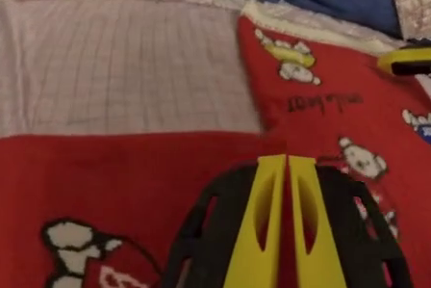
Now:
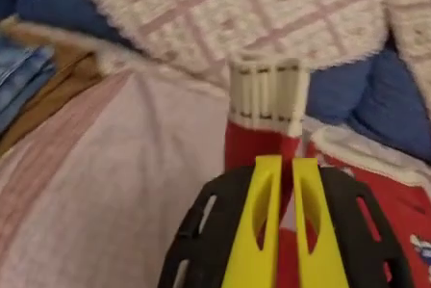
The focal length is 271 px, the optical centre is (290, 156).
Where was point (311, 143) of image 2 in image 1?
[244, 17]
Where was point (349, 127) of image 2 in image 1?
[289, 3]
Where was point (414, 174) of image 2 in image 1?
[381, 44]
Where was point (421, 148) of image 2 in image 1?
[381, 17]
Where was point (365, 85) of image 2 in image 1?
out of view
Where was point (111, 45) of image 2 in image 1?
out of view
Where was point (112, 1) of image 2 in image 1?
out of view
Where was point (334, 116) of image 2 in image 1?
out of view
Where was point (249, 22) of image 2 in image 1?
out of view
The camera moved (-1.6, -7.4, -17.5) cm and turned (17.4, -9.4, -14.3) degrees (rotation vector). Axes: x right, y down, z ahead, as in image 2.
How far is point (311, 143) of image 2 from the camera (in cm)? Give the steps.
In image 1: (244, 17)
Lens distortion: too large to triangulate
Depth ≈ 66.4 cm
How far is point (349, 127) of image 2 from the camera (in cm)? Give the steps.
In image 1: (289, 3)
Lens distortion: too large to triangulate
Depth ≈ 94.5 cm
